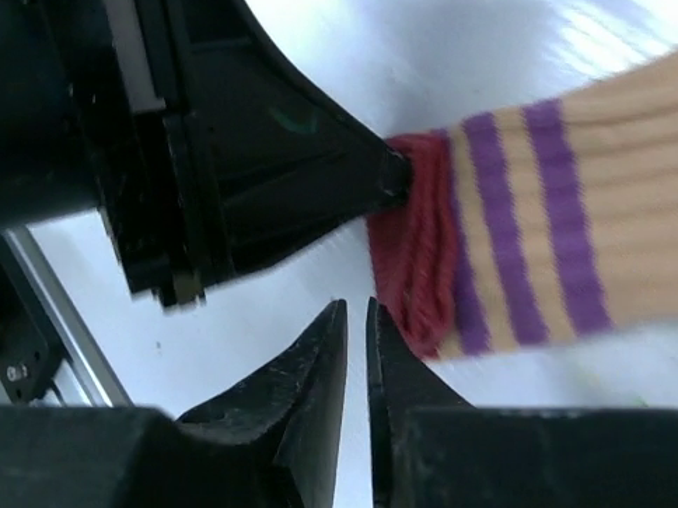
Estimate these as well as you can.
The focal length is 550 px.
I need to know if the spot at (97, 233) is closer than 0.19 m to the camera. no
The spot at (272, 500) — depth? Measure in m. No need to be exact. About 0.07 m.
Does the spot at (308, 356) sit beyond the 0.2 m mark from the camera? no
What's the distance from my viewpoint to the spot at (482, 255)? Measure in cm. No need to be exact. Roughly 18 cm from the viewpoint.
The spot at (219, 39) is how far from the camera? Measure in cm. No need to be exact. Close to 14 cm.
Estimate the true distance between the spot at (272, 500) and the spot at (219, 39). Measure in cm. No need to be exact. Best guess: 11 cm.
